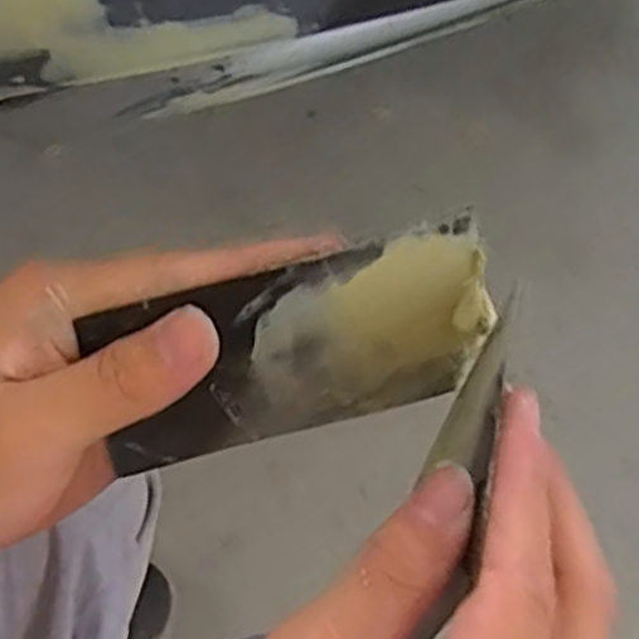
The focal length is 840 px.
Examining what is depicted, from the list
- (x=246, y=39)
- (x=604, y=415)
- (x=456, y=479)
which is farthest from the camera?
(x=604, y=415)

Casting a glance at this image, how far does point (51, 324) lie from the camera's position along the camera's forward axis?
0.224m

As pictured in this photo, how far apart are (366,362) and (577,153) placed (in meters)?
0.782

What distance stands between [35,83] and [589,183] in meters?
0.732

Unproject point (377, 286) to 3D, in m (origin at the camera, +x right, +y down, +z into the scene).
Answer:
(0.016, -0.009, 0.227)

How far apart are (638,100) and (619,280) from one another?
0.818 feet

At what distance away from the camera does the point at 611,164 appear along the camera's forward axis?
956mm

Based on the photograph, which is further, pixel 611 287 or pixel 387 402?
pixel 611 287

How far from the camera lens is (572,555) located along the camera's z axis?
0.666ft

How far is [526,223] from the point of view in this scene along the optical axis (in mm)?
922

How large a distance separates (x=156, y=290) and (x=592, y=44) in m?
0.953

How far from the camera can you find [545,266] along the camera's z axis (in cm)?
91.2

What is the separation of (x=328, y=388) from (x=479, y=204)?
69.5 centimetres

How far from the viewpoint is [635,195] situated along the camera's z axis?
94.2 cm

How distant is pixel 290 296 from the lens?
0.226m

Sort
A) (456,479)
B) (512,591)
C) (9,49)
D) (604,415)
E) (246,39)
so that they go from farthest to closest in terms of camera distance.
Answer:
(604,415)
(246,39)
(9,49)
(456,479)
(512,591)

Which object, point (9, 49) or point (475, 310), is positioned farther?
point (9, 49)

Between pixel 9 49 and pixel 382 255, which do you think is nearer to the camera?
pixel 382 255

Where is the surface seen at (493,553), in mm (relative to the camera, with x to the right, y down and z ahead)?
(39, 53, 194)

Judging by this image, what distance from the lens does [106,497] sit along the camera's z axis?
1.133 feet

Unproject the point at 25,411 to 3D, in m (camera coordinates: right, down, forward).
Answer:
(-0.077, 0.024, 0.217)

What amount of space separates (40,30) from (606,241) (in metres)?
0.734

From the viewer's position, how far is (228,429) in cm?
26.8
